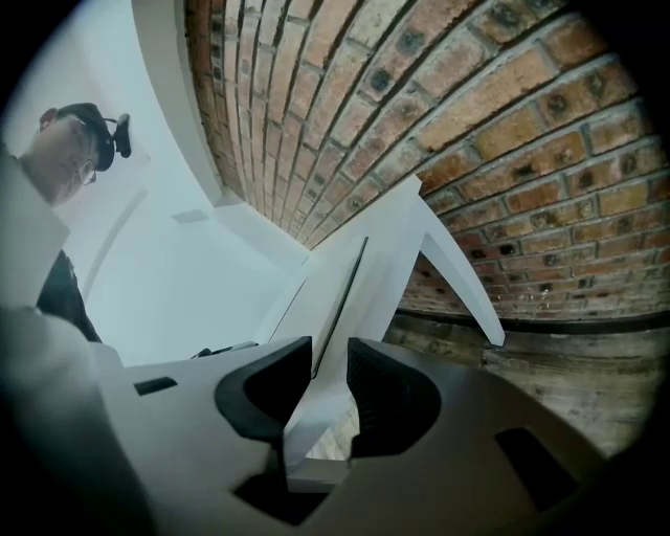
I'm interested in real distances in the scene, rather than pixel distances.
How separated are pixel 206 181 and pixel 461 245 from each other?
106.1 cm

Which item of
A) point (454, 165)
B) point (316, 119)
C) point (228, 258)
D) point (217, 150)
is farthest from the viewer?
point (228, 258)

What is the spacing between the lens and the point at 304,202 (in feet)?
1.836

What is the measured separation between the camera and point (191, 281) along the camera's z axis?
32.89 inches

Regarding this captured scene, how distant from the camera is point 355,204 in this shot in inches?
16.82

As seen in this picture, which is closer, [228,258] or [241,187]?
[241,187]

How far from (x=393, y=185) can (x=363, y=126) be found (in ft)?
0.445

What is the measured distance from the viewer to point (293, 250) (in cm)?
96.4

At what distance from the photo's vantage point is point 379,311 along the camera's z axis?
7.33 inches

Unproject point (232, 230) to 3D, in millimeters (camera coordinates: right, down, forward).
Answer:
(-607, -188, 862)

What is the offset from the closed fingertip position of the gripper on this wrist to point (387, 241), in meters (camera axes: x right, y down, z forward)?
(0.084, -0.082, 0.108)

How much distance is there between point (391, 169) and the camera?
28.2 cm

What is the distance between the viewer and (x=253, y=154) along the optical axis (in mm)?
456

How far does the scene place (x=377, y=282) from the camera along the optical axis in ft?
0.626

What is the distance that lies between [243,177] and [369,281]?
768mm

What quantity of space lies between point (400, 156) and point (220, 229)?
1.099 m

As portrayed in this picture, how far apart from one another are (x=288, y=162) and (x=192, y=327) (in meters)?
1.130

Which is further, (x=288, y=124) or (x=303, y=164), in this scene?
(x=303, y=164)

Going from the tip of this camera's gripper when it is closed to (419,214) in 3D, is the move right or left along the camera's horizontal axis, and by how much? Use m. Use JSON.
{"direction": "right", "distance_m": 0.154}

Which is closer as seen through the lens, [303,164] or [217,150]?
[303,164]

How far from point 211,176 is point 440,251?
3.261 feet

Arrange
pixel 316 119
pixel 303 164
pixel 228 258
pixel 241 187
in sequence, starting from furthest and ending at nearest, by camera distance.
pixel 228 258, pixel 241 187, pixel 303 164, pixel 316 119

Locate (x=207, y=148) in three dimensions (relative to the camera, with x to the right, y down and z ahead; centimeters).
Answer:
(-58.3, -53.0, 52.6)

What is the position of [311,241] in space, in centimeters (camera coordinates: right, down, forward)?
(-11.6, -11.0, 84.0)

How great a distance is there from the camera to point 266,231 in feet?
3.032

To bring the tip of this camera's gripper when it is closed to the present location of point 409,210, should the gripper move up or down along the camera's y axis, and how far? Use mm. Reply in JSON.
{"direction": "up", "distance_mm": 135}

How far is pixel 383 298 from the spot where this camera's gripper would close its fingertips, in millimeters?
110
